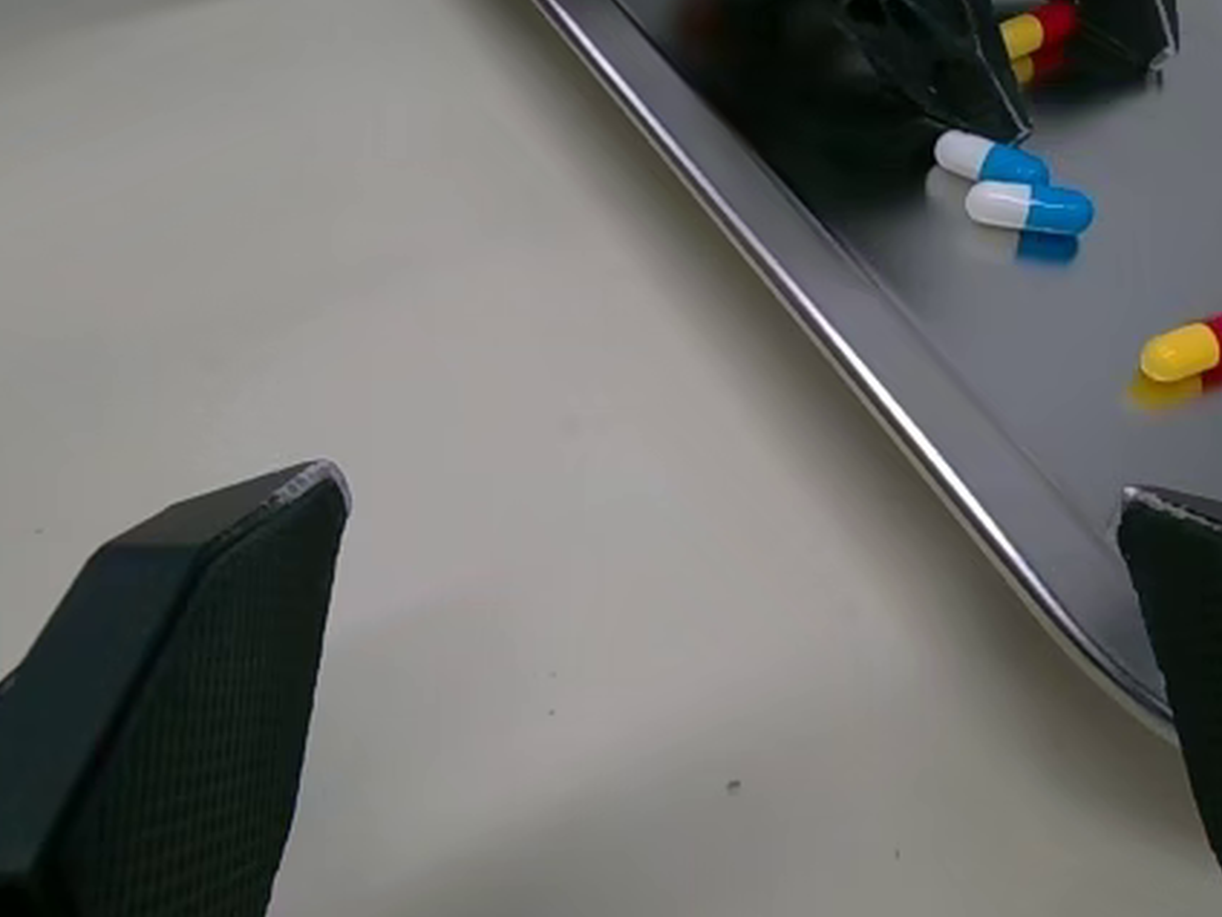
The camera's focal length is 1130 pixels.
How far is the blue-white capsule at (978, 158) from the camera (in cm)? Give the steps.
Real size ≈ 2.0 cm
Edge pixels: (939, 145), (1045, 181)
Size in pixels = √((1045 - 939)² + (181 - 145)²) = 112 px
Distance from the camera = focal length · real size / size in pixels = 1130 · 2.0 / 112 = 20.2 cm
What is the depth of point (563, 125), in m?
0.215
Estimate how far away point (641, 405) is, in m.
0.172
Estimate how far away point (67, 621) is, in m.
0.067
